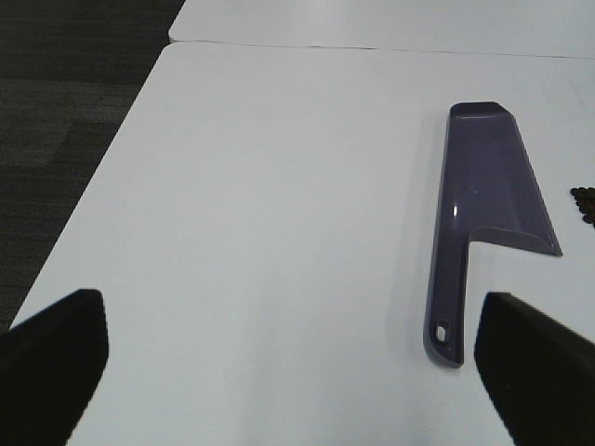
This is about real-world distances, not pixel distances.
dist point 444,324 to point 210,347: 19 cm.
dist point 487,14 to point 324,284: 55 cm.
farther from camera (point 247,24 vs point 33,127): Point 33,127.
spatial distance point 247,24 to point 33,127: 127 cm.
